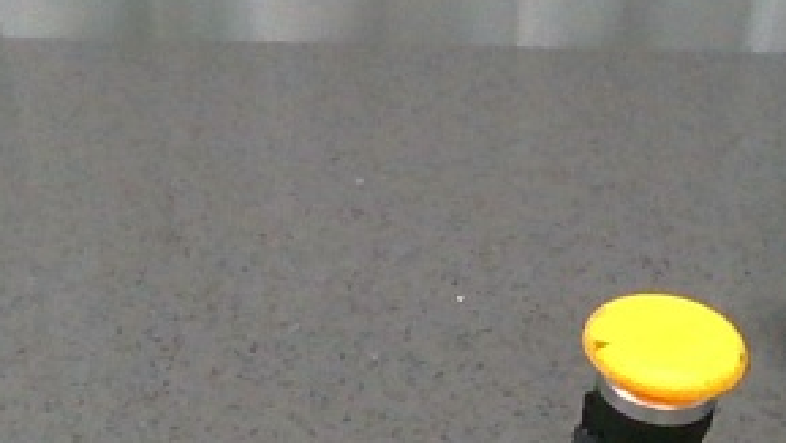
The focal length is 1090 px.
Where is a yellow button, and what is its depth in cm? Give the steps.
Pixel: (664, 349)
Edges: (586, 350), (746, 350)
Apparent span = 746 - 586 = 160 px
Physical span ≈ 3.8 cm
Depth = focal length · physical span / apparent span = 1090 · 3.8 / 160 = 25.9 cm
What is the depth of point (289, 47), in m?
0.67
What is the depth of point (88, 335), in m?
0.39
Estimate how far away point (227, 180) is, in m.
0.50
